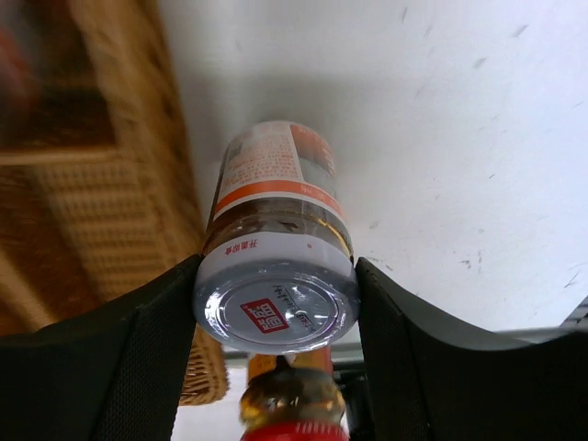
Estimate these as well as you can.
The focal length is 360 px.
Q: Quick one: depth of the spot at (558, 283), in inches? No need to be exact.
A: 13
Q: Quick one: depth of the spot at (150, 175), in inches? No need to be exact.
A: 6
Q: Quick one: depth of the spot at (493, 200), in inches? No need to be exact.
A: 10
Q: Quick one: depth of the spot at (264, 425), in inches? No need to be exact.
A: 8
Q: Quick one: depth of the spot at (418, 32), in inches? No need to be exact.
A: 7
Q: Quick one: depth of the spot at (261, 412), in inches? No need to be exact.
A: 8
